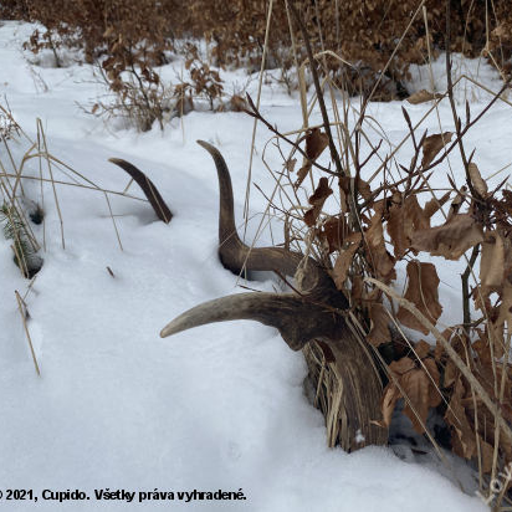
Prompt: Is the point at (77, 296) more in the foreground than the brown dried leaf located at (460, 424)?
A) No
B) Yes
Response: A

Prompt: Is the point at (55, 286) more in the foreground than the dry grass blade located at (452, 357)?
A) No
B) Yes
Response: A

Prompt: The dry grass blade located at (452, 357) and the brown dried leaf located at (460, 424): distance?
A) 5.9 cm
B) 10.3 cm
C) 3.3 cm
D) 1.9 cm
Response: B

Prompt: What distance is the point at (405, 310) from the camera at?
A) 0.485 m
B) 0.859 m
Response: A

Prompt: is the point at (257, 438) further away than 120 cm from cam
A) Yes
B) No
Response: B

